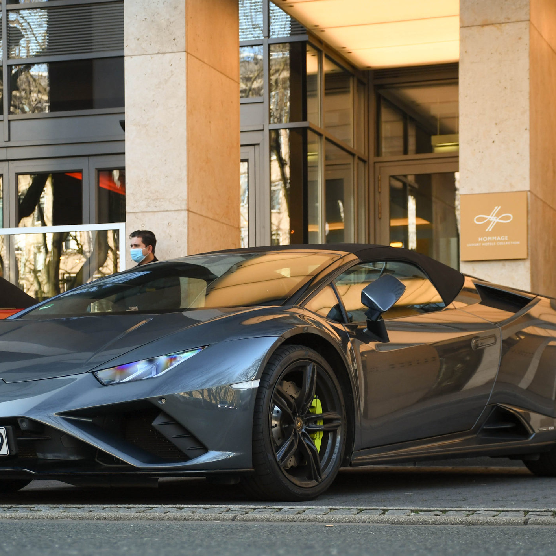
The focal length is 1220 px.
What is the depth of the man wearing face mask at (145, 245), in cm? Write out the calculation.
Opposite edges: (143, 229), (143, 264)
Actual span: about 27.2 cm
Span in the image = 264 - 229 = 35 px
Distance = focal length * actual span / span in the image = 1220 * 27.2 / 35 = 948.1 cm
